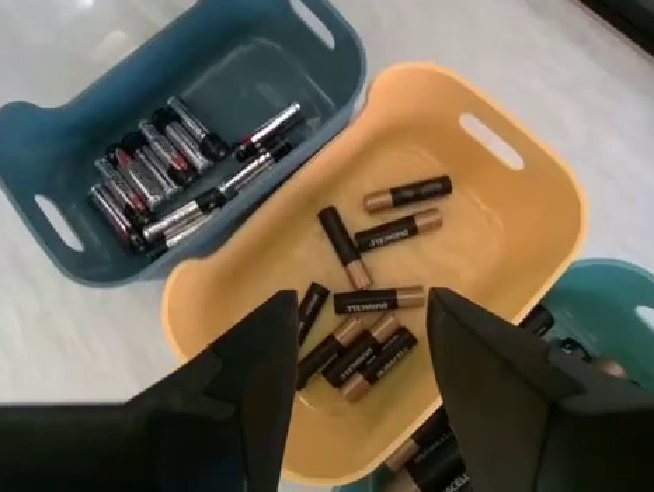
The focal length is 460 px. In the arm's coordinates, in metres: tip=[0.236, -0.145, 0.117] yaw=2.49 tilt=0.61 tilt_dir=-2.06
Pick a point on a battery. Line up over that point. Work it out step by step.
Battery: pixel (180, 170)
Where the gripper would land: (370, 331)
Gap right in the picture ≈ -0.097 m
Gap up in the picture ≈ 0.082 m
Picture right, in the arm's axes = (cos(yaw), sin(yaw)) = (cos(2.49), sin(2.49)) = (-0.795, 0.606)
Picture up, in the arm's axes = (-sin(yaw), cos(yaw)) = (-0.606, -0.795)
Move = gap right * picture right + gap up * picture up = -0.097 * (-0.795, 0.606) + 0.082 * (-0.606, -0.795) = (0.027, -0.124) m
Target = tip + move = (0.236, -0.145) + (0.027, -0.124) = (0.263, -0.269) m
Length of the move = sqrt(0.027^2 + (-0.124)^2) = 0.127 m
Lined up before moving (within 0.02 m)? 0.127 >= 0.02, so no
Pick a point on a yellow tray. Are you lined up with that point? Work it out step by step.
Yellow tray: pixel (501, 248)
Where the gripper would land: (370, 331)
Gap right in the picture ≈ 0.063 m
Gap up in the picture ≈ 0.039 m
Picture right, in the arm's axes = (cos(yaw), sin(yaw)) = (cos(2.49), sin(2.49)) = (-0.795, 0.606)
Picture up, in the arm's axes = (-sin(yaw), cos(yaw)) = (-0.606, -0.795)
Move = gap right * picture right + gap up * picture up = 0.063 * (-0.795, 0.606) + 0.039 * (-0.606, -0.795) = (-0.074, 0.007) m
Target = tip + move = (0.236, -0.145) + (-0.074, 0.007) = (0.162, -0.138) m
Length of the move = sqrt((-0.074)^2 + 0.007^2) = 0.074 m
Lined up (within 0.02 m)? 0.074 >= 0.02, so no
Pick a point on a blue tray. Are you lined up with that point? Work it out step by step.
Blue tray: pixel (246, 58)
Where the gripper would land: (370, 331)
Gap right in the picture ≈ -0.066 m
Gap up in the picture ≈ 0.147 m
Picture right, in the arm's axes = (cos(yaw), sin(yaw)) = (cos(2.49), sin(2.49)) = (-0.795, 0.606)
Picture up, in the arm's axes = (-sin(yaw), cos(yaw)) = (-0.606, -0.795)
Move = gap right * picture right + gap up * picture up = -0.066 * (-0.795, 0.606) + 0.147 * (-0.606, -0.795) = (-0.037, -0.157) m
Target = tip + move = (0.236, -0.145) + (-0.037, -0.157) = (0.199, -0.302) m
Length of the move = sqrt((-0.037)^2 + (-0.157)^2) = 0.161 m
Lined up (within 0.02 m)? 0.161 >= 0.02, so no
